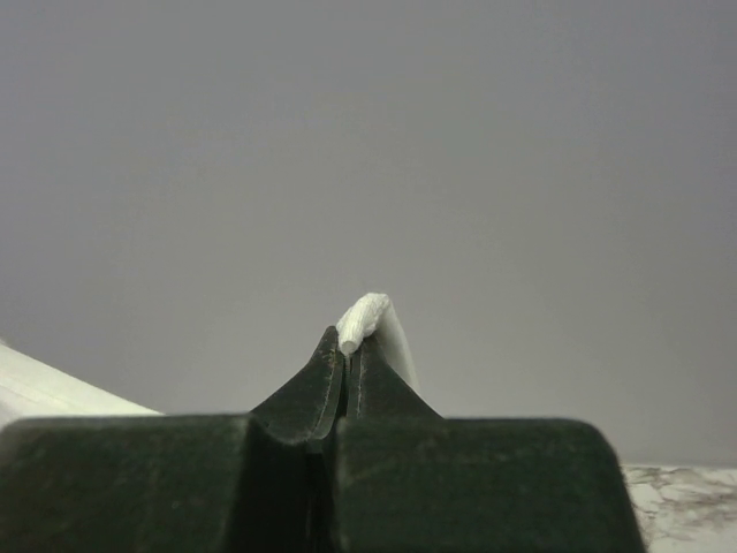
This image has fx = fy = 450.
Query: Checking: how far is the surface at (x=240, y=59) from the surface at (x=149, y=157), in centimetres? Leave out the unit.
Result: 16.7
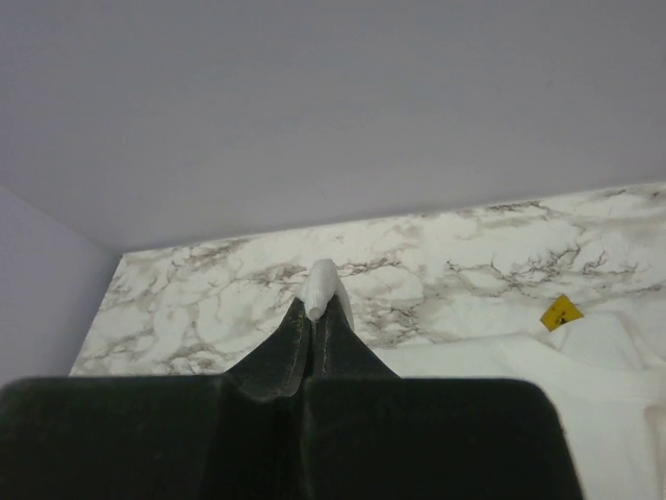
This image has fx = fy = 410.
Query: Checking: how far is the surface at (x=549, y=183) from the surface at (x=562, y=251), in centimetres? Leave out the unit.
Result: 8.8
